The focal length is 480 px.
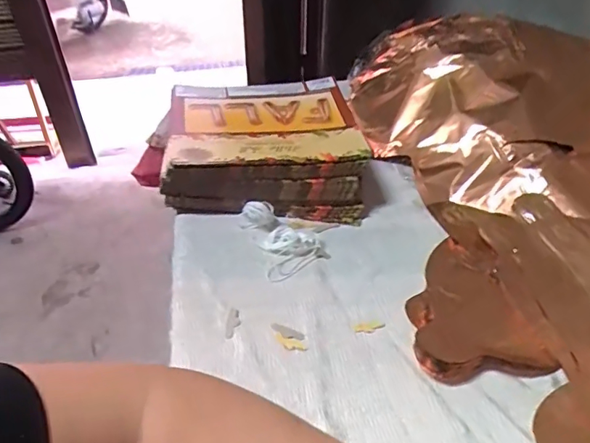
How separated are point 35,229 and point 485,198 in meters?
1.524

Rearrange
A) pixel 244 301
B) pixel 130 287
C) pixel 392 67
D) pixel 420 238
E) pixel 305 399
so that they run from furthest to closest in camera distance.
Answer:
pixel 130 287 > pixel 392 67 > pixel 420 238 > pixel 244 301 > pixel 305 399

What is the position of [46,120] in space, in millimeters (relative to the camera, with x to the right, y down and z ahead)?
(-1185, -483, 2252)

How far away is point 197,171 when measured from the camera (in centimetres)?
44.9

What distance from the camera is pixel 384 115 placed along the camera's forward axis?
0.607 metres

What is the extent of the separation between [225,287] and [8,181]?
62.90 inches

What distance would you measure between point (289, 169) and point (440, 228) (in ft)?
0.558

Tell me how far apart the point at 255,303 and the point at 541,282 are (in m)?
0.255

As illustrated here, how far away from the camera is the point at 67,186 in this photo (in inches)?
68.03

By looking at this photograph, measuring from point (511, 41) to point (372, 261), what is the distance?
31.6 cm

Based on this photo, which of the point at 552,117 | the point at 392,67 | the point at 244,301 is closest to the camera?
the point at 244,301

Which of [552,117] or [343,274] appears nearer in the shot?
[343,274]

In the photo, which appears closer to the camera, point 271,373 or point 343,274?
point 271,373

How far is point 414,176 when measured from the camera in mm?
546

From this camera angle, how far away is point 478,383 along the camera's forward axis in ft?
1.219

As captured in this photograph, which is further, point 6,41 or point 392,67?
point 6,41

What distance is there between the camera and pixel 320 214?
1.637ft

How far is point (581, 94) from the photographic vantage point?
55.1 cm

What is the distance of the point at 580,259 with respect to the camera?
440mm

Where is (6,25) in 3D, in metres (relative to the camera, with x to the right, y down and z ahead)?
(-1.086, -0.737, 1.774)

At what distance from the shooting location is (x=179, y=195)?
46.9 cm

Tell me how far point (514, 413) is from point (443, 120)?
0.322 m

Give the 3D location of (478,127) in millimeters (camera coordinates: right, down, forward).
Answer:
(201, -103, 532)
